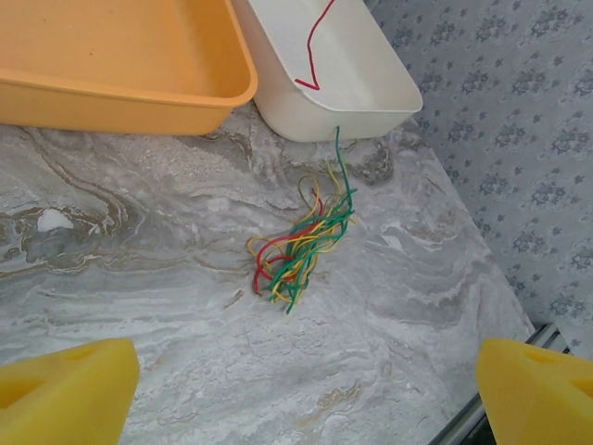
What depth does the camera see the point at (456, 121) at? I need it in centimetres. around 67.7 centimetres
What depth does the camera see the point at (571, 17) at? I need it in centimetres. around 52.9 centimetres
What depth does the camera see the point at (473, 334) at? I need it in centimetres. around 47.2 centimetres
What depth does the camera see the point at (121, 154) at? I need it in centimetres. around 31.5 centimetres
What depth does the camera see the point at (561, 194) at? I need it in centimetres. around 57.1 centimetres
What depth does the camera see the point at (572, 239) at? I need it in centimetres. around 56.8 centimetres
